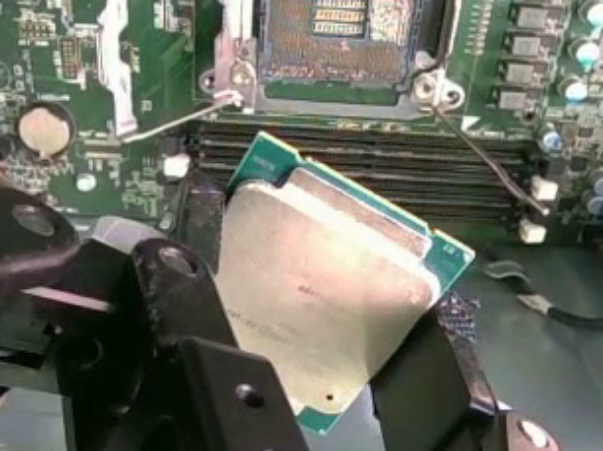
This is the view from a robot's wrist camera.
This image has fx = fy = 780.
Prompt: Find the distance between the cpu cover and the camera.
Response: 29.4 centimetres

Prompt: Planning a pinch grasp on the coin battery: how wide is it?
Response: 2.2 centimetres

Prompt: How far is the coin battery from where the picture was taken?
Response: 31.1 centimetres

